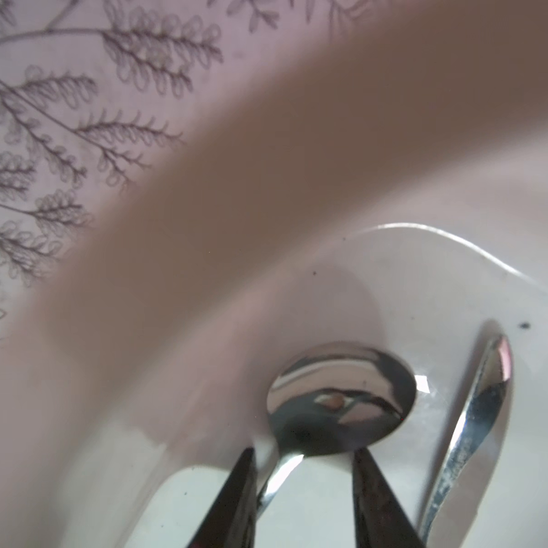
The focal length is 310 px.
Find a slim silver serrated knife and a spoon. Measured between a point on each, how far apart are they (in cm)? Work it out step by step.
Slim silver serrated knife: pixel (491, 383), depth ≈ 8.4 cm
Spoon: pixel (341, 396), depth ≈ 8.2 cm
Difference in the image plane ≈ 4.1 cm
Depth difference = 8.4 - 8.2 = 0.2 cm
Total distance = sqrt(difference in the image plane^2 + depth difference^2) = sqrt(4.1^2 + 0.2^2) = 4.1 cm
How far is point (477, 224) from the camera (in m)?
0.07
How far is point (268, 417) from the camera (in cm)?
8.6
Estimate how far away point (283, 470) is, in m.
0.09
